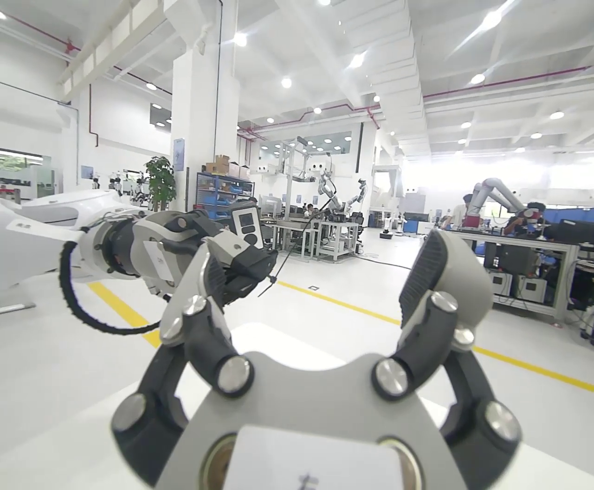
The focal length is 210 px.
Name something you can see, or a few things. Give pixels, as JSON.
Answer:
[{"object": "tie", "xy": [278, 268]}]

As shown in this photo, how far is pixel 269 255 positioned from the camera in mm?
164

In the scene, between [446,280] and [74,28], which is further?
[74,28]

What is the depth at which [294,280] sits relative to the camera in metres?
2.927

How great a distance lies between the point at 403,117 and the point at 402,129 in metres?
0.565

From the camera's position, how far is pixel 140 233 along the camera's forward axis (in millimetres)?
172

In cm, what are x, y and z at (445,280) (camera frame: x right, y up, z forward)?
(4.8, -1.9, 7.5)

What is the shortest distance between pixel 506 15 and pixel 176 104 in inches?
268.39

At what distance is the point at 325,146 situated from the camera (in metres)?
7.444

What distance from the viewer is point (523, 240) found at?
8.095 ft

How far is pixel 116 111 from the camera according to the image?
6.212 metres

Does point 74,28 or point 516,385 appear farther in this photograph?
point 74,28

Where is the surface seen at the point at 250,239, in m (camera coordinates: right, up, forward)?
(-0.085, -0.014, 0.275)

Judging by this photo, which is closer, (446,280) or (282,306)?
(446,280)

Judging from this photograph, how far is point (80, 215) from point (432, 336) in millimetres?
307

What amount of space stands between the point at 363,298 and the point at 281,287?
1.031 meters

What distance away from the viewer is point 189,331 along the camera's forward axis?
0.071m

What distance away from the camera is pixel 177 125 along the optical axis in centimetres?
471.3
